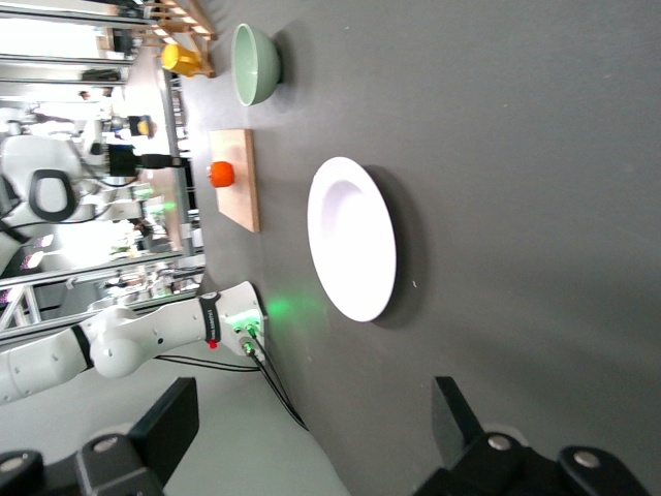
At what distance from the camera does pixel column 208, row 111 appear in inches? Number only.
46.9
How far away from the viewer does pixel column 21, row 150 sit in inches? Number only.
29.0
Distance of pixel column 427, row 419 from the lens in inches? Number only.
19.5
